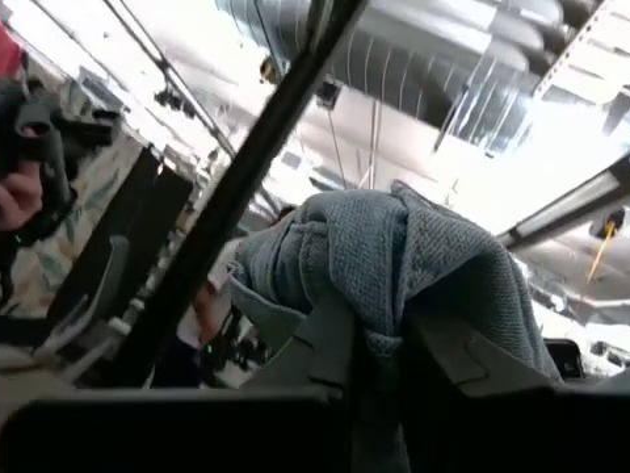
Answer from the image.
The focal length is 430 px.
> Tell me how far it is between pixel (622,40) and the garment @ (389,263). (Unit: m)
2.080 m
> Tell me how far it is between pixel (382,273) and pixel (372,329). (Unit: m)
0.012 m
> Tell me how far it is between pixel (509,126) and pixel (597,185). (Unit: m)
0.694 m
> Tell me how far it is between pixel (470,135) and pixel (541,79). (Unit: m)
0.563 m
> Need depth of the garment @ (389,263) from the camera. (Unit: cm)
9.2 cm
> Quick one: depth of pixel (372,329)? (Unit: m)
0.089 m
